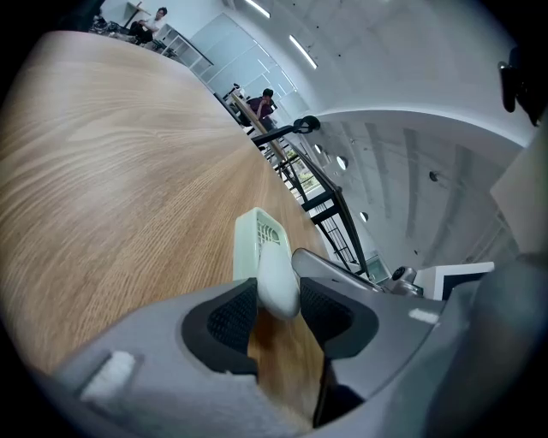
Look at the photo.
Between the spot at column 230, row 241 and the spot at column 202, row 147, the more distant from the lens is the spot at column 202, row 147.
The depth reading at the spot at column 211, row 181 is 165 mm.
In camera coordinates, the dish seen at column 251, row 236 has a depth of 142 mm.
